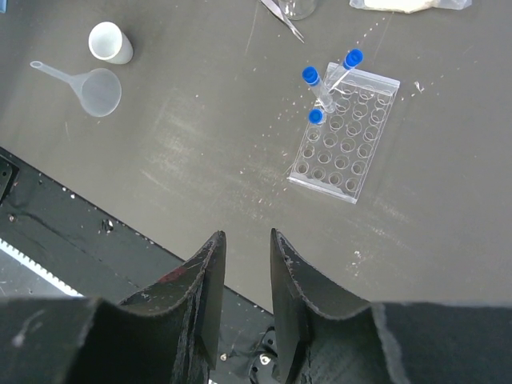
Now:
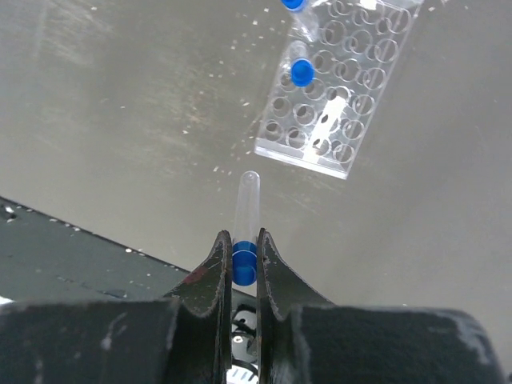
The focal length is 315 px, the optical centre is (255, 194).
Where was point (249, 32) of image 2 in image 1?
[289, 109]
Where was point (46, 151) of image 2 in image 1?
[146, 182]
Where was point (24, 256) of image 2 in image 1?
[109, 262]
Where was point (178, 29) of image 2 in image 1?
[244, 107]
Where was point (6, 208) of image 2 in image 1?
[109, 222]
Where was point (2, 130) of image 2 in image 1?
[123, 167]
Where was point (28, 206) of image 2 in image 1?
[123, 222]
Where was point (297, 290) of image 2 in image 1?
on the gripper
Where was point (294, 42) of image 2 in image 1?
hidden
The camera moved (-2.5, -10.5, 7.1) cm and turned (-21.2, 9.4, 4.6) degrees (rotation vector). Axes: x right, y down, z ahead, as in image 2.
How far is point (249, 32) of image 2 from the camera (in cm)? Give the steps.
Match in image 1: (289, 109)
Lens distortion: small
Without the rotation = (289, 109) rotated by (21.2, -9.4, -4.6) degrees = (225, -38)
Disparity in y = -38 - 32 = -70 px
Pixels from centre = -38 - 194 = -232 px
Depth = (focal length · move down - pixels from centre · move ahead) / disparity = (315 · (-10.5) - (-232) · 7.1) / (-70) = (-3307.5 - (-1647.2)) / (-70) = -1660.3 / (-70) = 23.7 cm
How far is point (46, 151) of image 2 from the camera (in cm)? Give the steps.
Match in image 1: (146, 182)
Lens distortion: small
Without the rotation = (146, 182) rotated by (21.2, -9.4, -4.6) degrees = (65, 65)
Disparity in y = 65 - 151 = -86 px
Pixels from centre = 65 - 194 = -129 px
Depth = (focal length · move down - pixels from centre · move ahead) / disparity = (315 · (-10.5) - (-129) · 7.1) / (-86) = (-3307.5 - (-915.9)) / (-86) = -2391.6 / (-86) = 27.8 cm
